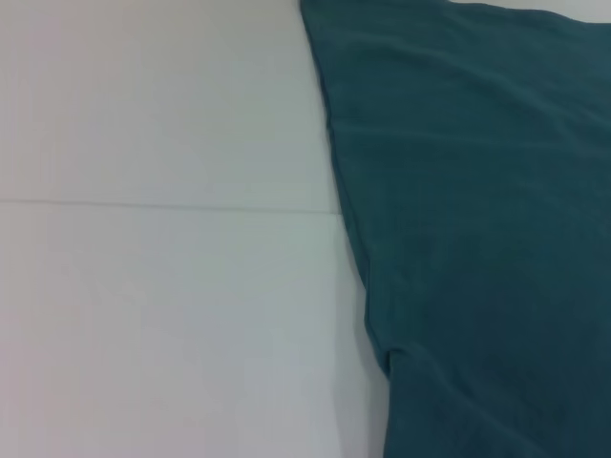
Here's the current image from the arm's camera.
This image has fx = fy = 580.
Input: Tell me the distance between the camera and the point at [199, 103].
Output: 366 mm
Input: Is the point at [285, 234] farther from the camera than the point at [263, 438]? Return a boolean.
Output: True
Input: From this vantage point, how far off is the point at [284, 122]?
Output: 365 mm
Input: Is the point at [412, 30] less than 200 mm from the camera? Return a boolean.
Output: False
